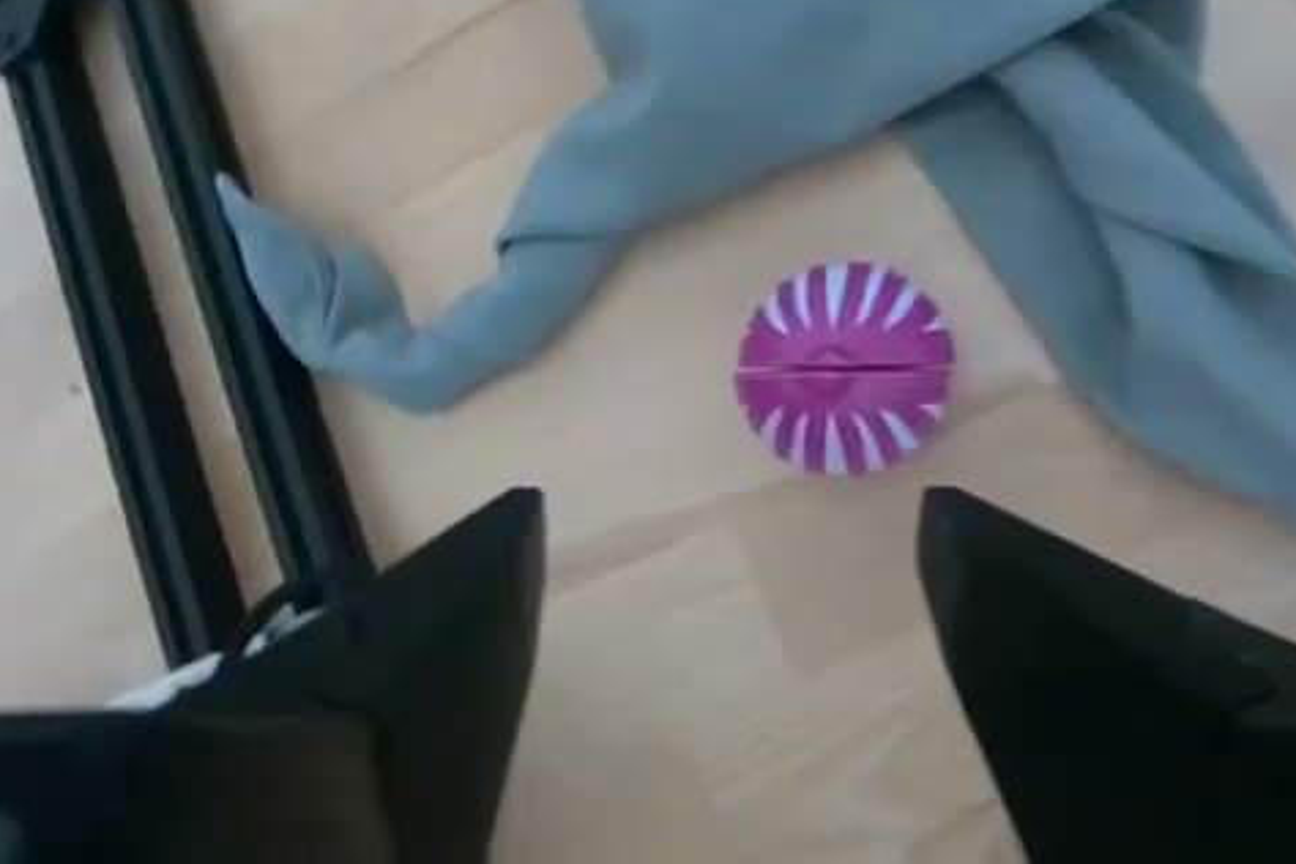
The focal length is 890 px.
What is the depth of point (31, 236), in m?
0.342
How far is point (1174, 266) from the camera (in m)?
0.206
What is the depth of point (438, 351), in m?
0.270
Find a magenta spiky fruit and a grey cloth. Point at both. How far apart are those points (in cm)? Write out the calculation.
Magenta spiky fruit: at (846, 367), depth: about 20.9 cm
Grey cloth: at (977, 72), depth: about 22.2 cm
Gap in the image plane: about 8.3 cm
Depth gap = 22.2 - 20.9 = 1.3 cm
Straight-line distance = sqrt(gap in the image plane^2 + depth gap^2) = sqrt(8.3^2 + 1.3^2) = 8.4 cm
